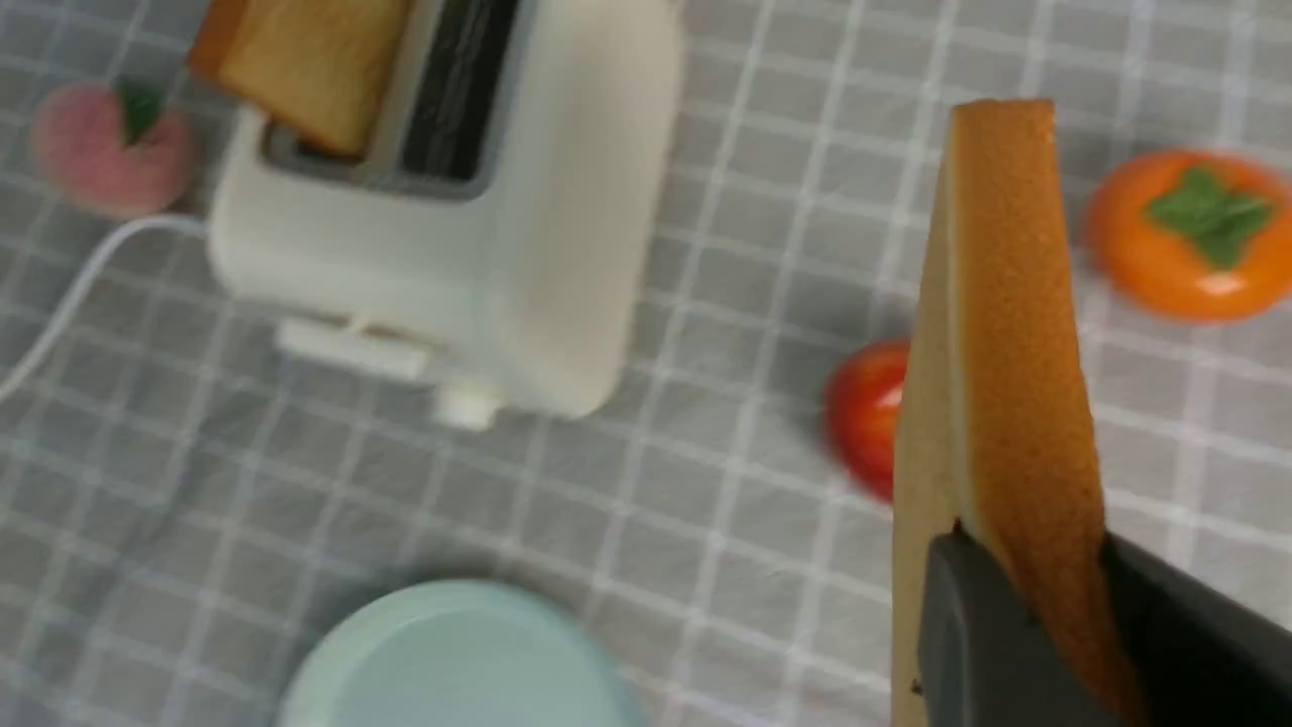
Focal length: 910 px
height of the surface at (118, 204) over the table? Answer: Approximately 0.051 m
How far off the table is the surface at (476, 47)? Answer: Approximately 0.159 m
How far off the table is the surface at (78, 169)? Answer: Approximately 0.072 m
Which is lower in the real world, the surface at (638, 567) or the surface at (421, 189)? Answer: The surface at (638, 567)
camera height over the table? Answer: Approximately 0.447 m
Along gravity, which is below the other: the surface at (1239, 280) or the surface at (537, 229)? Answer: The surface at (1239, 280)
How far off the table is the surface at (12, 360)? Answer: Approximately 0.000 m
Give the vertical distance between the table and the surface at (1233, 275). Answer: Approximately 0.049 m
